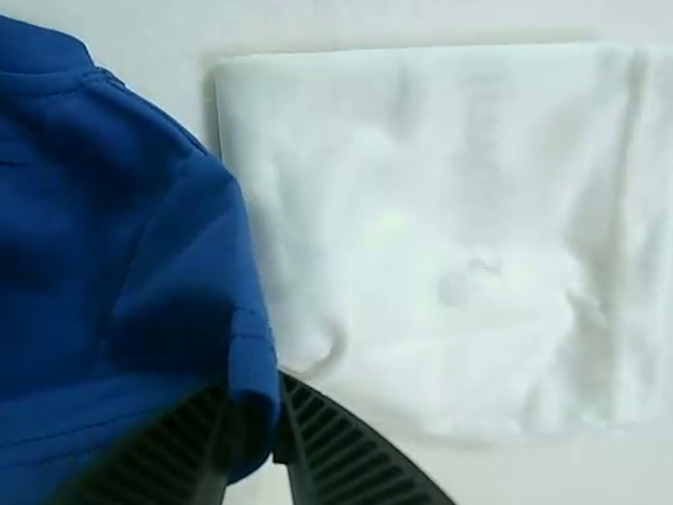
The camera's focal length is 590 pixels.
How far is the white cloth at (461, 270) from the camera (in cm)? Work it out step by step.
True size ≈ 13.8 cm
Edges: (456, 46), (466, 436)
Size in the image = √((466 − 456)² + (436 − 46)²) = 390 px
Distance = focal length × true size / size in the image = 590 × 13.8 / 390 = 20.9 cm
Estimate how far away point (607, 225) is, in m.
0.216
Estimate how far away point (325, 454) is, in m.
0.106
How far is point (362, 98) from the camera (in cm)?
20.5
